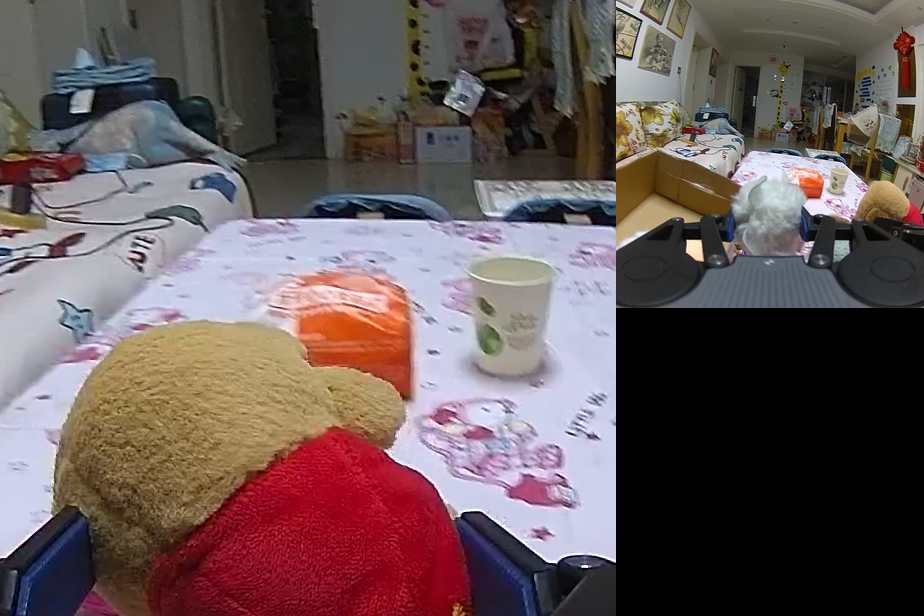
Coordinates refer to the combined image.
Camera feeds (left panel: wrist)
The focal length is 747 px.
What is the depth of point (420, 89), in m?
3.98
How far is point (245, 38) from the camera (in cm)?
453.1
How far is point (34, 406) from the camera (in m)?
0.54
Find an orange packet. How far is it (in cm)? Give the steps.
Position in the image: (355, 321)
Endpoints: (274, 291), (414, 345)
Span in pixels = √((414 − 274)² + (345 − 291)²) = 150 px
True span ≈ 10.4 cm
Distance = focal length × true span ÷ span in pixels = 747 × 10.4 ÷ 150 = 51.8 cm
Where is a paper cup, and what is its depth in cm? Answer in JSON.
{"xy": [509, 316], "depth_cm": 51.5}
